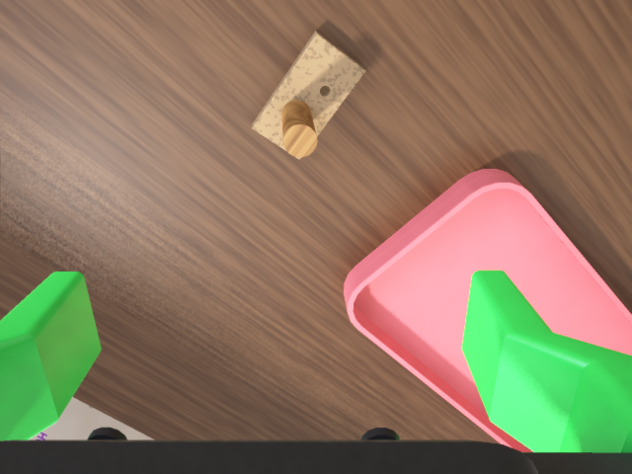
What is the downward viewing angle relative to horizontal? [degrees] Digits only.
60
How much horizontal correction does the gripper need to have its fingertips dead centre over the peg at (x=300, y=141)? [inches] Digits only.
1.1
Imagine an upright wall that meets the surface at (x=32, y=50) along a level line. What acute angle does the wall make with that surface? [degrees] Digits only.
90
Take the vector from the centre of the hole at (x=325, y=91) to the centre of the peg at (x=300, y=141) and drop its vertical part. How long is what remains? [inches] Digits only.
0.9
